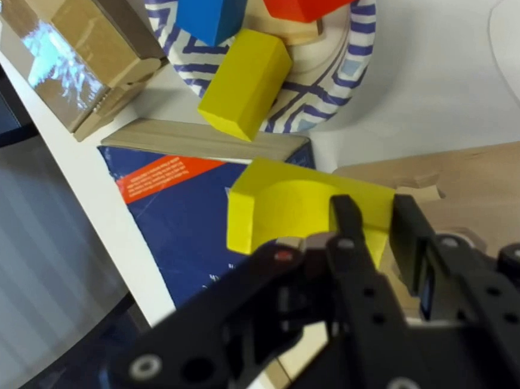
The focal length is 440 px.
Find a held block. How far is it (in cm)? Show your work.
Pixel: (297, 207)
Opposite edges: (228, 202), (390, 226)
Apparent span = sqrt((390 - 228)^2 + (226 - 202)^2) = 164 px
Actual span ≈ 6.4 cm
Distance from the camera = focal length * actual span / apparent span = 440 * 6.4 / 164 = 17.2 cm
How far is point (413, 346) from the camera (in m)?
0.078
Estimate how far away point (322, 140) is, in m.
0.309
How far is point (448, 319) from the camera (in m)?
0.112
